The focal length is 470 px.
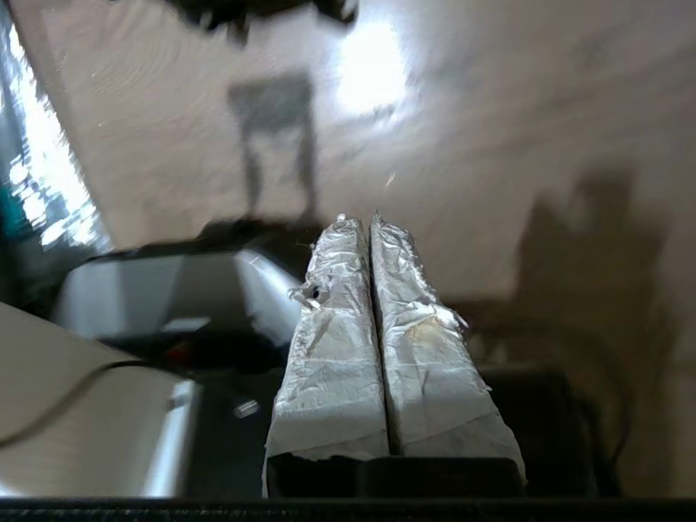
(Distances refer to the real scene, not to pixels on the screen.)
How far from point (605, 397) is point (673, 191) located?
0.317 m

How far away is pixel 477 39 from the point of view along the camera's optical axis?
0.614 metres

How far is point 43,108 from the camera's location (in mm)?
768

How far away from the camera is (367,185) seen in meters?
0.696

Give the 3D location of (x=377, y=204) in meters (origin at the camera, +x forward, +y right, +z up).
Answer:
(0.700, 0.042, 0.083)

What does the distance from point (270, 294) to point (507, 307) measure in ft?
1.263

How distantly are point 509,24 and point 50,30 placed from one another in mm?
711

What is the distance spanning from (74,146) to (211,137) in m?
0.268

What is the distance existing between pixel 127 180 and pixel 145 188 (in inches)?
1.47

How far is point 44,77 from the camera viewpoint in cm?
76.4

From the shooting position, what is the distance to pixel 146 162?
76.5cm

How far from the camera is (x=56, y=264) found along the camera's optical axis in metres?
0.806

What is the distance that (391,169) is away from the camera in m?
0.682

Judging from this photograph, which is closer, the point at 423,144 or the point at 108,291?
the point at 108,291

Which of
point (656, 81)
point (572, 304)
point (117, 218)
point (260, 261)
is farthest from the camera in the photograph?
point (117, 218)

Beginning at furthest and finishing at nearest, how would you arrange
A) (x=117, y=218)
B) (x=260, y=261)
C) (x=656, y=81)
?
1. (x=117, y=218)
2. (x=656, y=81)
3. (x=260, y=261)

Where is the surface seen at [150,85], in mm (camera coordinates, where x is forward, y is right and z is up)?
(728, -315, 278)

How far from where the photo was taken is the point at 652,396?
706 millimetres

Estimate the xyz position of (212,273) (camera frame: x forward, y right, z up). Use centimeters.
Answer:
(50.0, -14.7, -1.4)

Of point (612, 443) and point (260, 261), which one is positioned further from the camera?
point (612, 443)

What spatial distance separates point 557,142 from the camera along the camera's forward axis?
626 millimetres

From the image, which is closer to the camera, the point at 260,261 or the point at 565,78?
the point at 260,261

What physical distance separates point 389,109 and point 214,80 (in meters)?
0.271
